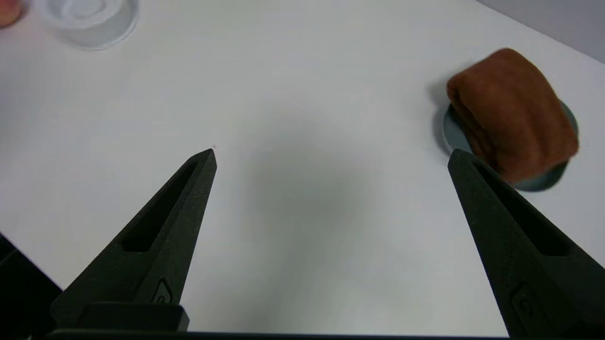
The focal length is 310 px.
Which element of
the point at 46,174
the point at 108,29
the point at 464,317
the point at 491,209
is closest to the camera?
the point at 491,209

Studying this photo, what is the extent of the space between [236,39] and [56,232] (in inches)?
11.87

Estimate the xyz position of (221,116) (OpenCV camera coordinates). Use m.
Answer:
(-0.098, -0.065, 0.361)

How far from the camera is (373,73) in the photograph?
388 millimetres

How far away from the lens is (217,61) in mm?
390

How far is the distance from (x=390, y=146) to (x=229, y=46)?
0.243 m

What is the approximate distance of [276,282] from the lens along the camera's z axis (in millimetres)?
297

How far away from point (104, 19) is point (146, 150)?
184 mm

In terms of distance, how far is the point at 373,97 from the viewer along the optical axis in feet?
1.230

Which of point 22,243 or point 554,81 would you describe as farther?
point 554,81

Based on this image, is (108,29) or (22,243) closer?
(22,243)

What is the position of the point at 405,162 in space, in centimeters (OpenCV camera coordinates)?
(11.3, -1.0, 34.5)

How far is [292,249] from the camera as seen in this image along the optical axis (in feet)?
1.012

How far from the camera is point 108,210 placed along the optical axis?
12.53 inches

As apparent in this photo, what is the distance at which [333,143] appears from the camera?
1.153 feet

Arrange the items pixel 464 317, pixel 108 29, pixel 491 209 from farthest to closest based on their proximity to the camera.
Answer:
pixel 108 29, pixel 464 317, pixel 491 209

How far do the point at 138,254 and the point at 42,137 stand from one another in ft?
1.258

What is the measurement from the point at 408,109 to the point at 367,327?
247mm

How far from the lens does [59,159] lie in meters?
0.338

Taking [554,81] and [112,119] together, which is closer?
[112,119]

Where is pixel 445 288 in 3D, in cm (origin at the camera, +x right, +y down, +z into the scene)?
(13.8, 11.4, 29.8)

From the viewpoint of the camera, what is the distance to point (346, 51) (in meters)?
0.400

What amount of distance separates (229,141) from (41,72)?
0.261 meters
